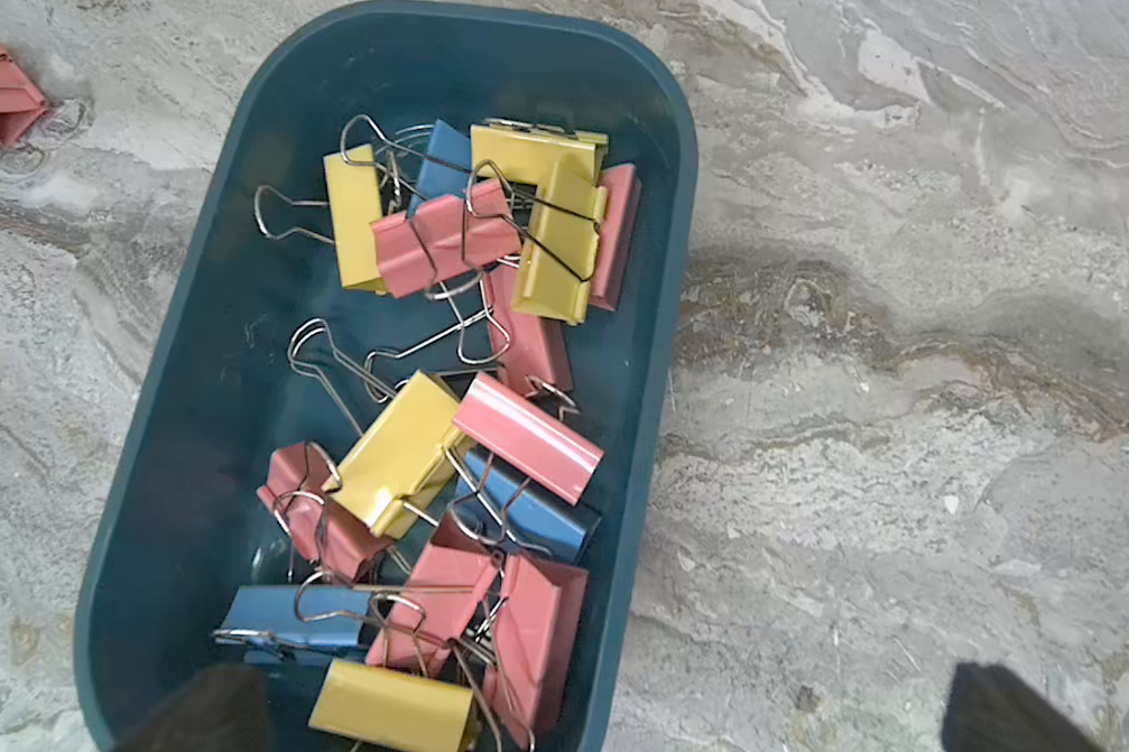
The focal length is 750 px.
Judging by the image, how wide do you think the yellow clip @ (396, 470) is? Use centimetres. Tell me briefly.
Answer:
It measures about 3.2 cm.
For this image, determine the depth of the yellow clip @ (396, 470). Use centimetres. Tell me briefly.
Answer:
Close to 26.5 cm.
